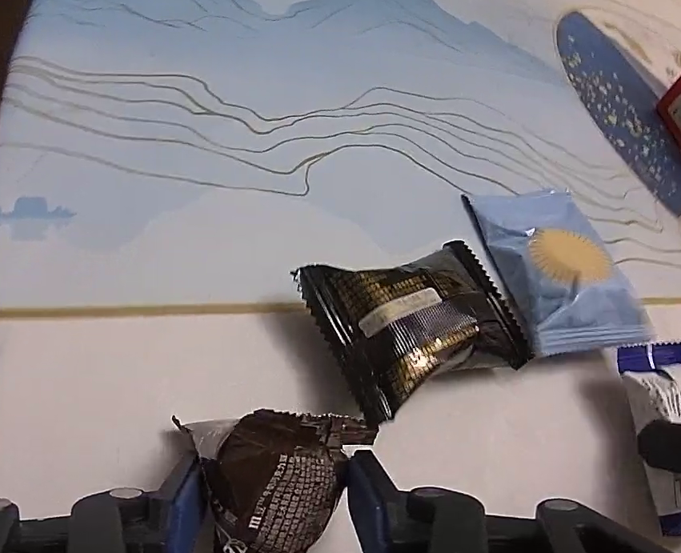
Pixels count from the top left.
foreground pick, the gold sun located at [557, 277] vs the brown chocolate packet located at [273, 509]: brown chocolate packet
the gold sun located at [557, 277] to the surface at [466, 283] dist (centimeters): 4.8
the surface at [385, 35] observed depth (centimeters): 31.1
